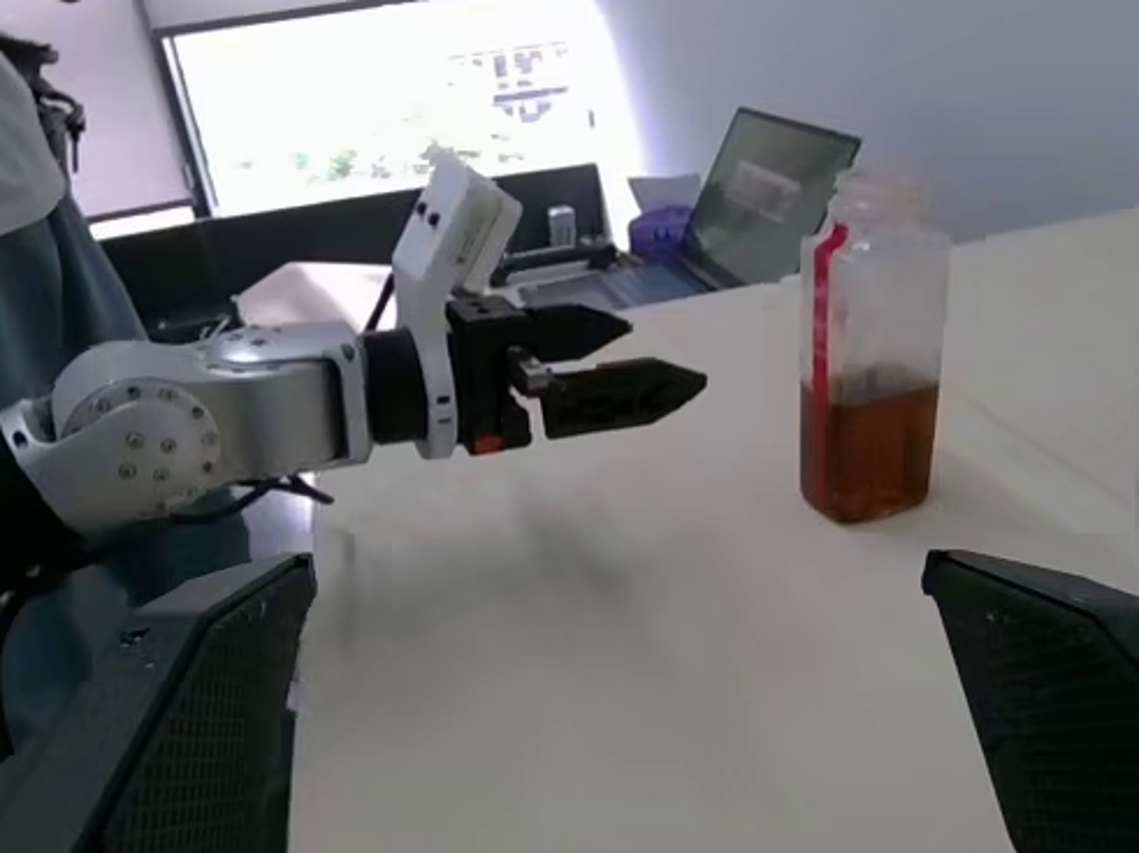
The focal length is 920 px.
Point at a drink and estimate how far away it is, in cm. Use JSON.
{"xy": [868, 443], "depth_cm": 41.3}
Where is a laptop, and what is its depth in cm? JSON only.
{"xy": [768, 188], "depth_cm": 112.0}
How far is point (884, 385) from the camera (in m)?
0.40
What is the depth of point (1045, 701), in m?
0.08
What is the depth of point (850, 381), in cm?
39.5
